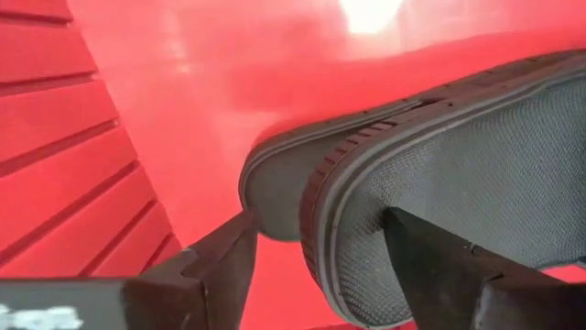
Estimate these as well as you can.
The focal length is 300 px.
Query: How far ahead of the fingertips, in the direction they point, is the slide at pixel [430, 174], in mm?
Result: 16 mm
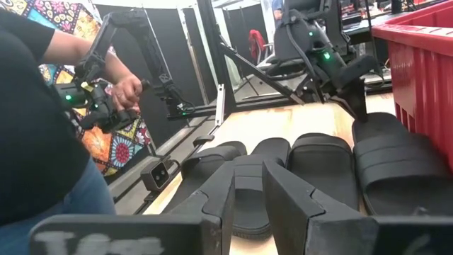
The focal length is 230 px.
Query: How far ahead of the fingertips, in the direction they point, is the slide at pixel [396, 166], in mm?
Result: 160 mm
